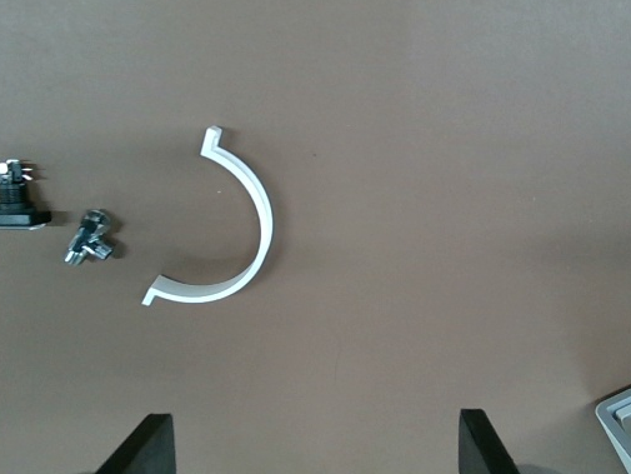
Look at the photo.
camera to the surface at [459, 146] distance pls
Report lengths in centimeters.
Answer:
Approx. 44.9 cm.
Estimate the distance from the camera to the surface at [60, 53]. Report lengths in centimeters.
Answer:
Approx. 44.7 cm.
The surface at [469, 445] and the surface at [244, 340]: how much farther off is the second one? Report lengths in centimeters.
Answer:
Approx. 39.9 cm.
Give me the depth of the surface at [361, 61]. Report lengths in centimeters.
Answer:
Approx. 43.1 cm.
Estimate how far from the lens the surface at [270, 89] is. Report lengths in centimeters.
Answer:
Approx. 44.4 cm.
Need depth of the surface at [94, 417] from the camera. Report lengths in centimeters.
Answer:
Approx. 57.9 cm.
